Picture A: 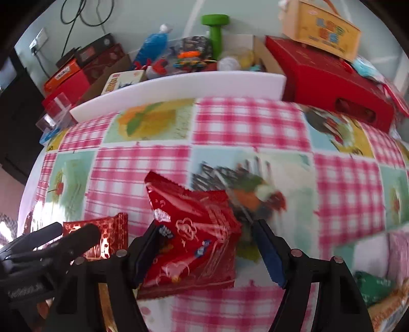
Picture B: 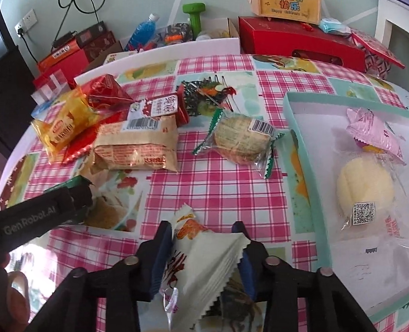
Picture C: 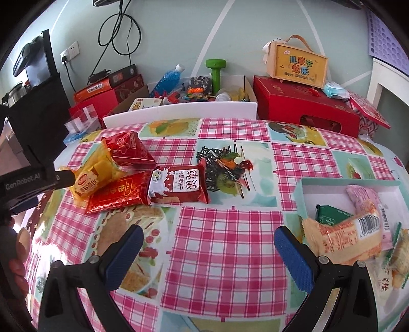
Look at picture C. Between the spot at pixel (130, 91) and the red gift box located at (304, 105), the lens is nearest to the red gift box located at (304, 105).
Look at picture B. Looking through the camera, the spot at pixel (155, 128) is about 16.8 cm away.
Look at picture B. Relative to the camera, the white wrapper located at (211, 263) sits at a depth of 8.4 cm.
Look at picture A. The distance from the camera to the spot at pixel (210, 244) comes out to 8.0 cm.
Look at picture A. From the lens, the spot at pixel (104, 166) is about 15.7 cm away.
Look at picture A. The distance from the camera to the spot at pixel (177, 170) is 14.5 cm.
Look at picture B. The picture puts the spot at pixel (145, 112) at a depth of 20.1 cm.
